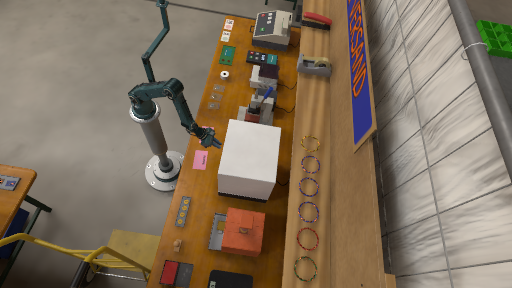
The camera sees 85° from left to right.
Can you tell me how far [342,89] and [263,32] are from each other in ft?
4.457

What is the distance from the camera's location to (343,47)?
1.097m

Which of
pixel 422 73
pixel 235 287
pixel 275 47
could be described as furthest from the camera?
pixel 275 47

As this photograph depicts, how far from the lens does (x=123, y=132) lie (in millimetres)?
2607

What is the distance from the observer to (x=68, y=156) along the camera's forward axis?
243.3cm

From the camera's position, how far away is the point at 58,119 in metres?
2.596

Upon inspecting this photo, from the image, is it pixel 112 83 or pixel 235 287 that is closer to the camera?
pixel 235 287

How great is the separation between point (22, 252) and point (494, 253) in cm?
268.7

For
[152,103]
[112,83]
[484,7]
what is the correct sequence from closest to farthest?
[152,103]
[112,83]
[484,7]

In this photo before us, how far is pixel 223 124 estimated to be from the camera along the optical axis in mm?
1863

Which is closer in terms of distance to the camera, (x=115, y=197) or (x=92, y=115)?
(x=115, y=197)

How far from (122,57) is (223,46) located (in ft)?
4.801

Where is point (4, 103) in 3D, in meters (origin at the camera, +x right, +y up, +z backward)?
(-2.339, 0.377, -2.613)

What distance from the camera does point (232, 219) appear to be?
139.5 centimetres

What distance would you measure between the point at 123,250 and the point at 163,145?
0.871 metres

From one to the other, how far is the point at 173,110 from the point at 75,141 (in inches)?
35.29

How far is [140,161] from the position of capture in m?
2.486

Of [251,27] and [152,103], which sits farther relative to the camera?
[251,27]

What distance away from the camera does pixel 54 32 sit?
3.111 metres

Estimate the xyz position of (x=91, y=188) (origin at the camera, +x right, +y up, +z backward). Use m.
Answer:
(-1.360, -0.368, -2.322)

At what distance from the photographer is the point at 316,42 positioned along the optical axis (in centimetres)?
132.2

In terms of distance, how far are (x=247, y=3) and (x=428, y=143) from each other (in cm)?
360.4

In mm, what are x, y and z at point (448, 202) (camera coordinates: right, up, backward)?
(424, -129, -619)
